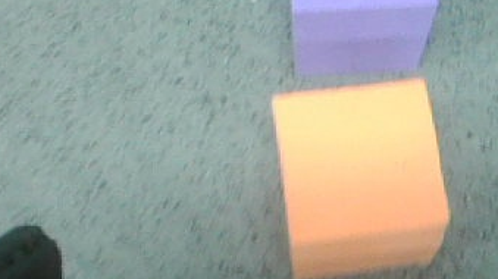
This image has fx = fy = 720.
Splitting the image down the middle, would the left piece hold more or less of the matte orange cube at (360, 153) than the right piece?
less

After spinning the image a full circle, would the matte orange cube at (360, 153) lie left or right of centre?
right

